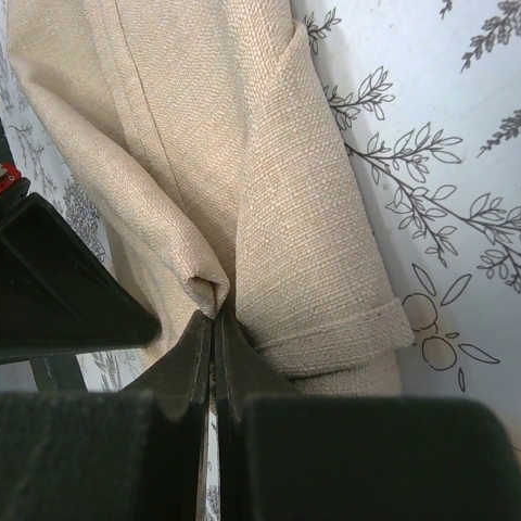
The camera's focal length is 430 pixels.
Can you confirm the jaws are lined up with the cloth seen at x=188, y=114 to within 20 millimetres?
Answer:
nope
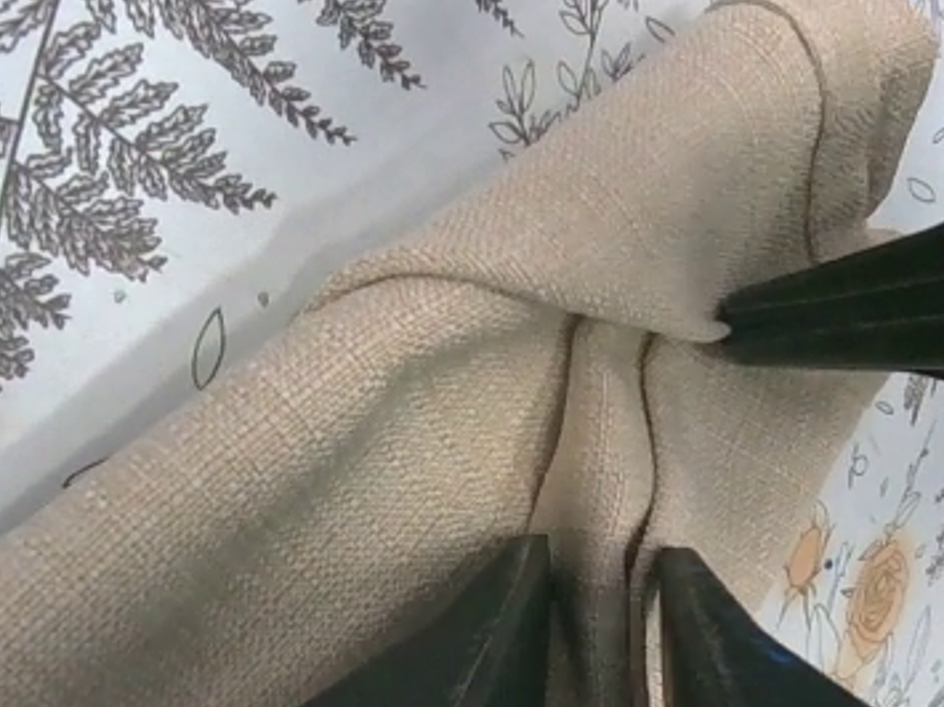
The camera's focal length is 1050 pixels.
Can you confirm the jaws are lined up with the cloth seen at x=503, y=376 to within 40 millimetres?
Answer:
yep
